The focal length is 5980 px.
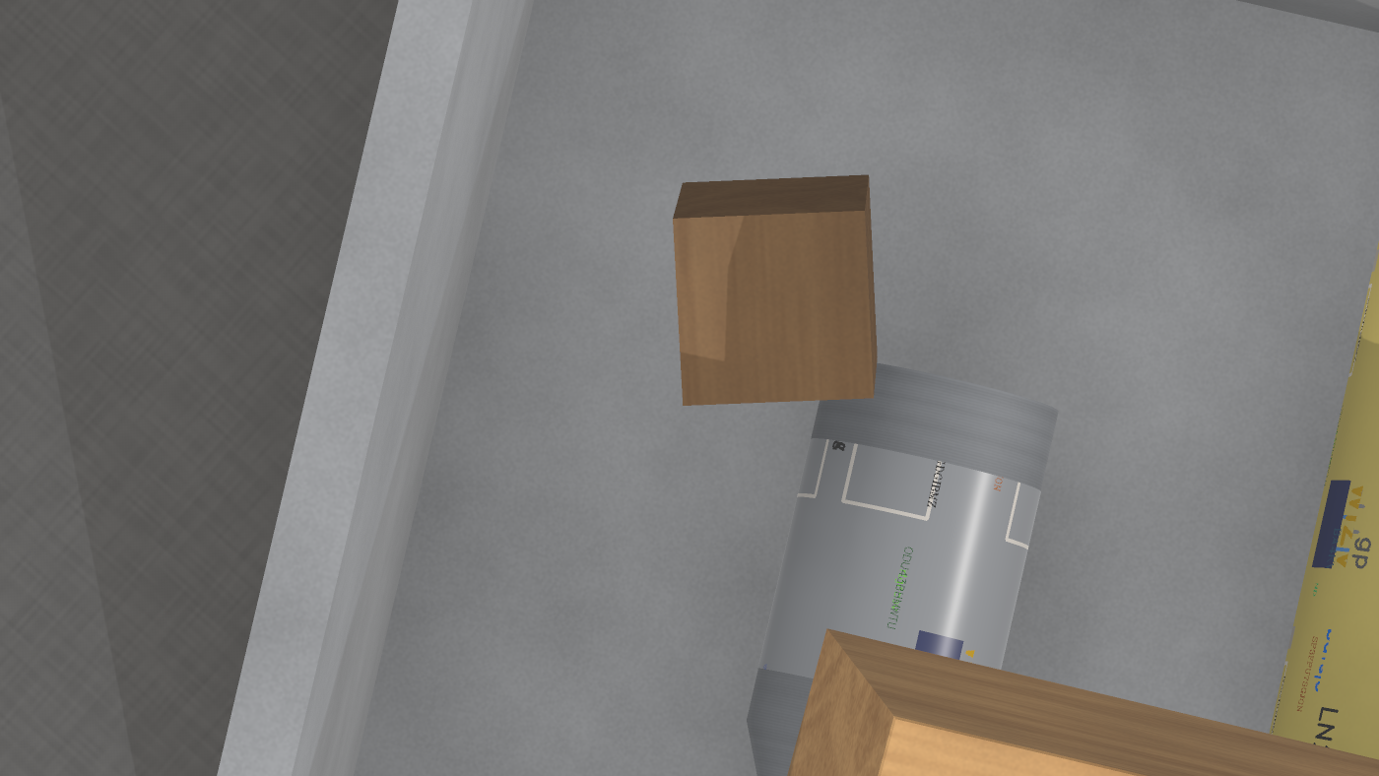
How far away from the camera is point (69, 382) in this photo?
1.116 metres

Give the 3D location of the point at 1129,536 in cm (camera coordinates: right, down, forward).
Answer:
(8.2, 2.8, 111.1)

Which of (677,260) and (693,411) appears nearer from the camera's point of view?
(677,260)

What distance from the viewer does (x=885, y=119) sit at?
1116 millimetres

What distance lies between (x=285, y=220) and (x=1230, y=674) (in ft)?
0.641

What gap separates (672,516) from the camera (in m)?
1.111

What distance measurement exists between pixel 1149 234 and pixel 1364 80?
5.0cm

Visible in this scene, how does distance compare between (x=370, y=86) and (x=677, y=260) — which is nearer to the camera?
(x=677, y=260)

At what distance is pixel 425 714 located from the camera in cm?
110.9

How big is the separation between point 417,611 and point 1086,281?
139 millimetres

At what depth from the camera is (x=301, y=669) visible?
3.091 feet

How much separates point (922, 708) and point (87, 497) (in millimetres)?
219

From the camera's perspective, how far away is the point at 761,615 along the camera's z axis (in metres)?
1.110

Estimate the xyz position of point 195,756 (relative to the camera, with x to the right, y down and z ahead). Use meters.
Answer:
(-0.092, 0.069, 1.111)

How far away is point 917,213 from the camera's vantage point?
1.115 m

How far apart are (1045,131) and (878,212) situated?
35 millimetres

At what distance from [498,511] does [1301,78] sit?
170 millimetres

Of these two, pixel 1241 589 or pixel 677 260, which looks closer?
pixel 677 260

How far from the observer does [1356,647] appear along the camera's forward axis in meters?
1.043

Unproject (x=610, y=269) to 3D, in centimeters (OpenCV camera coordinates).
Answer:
(-1.5, -2.2, 111.4)

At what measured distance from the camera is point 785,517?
111.1cm
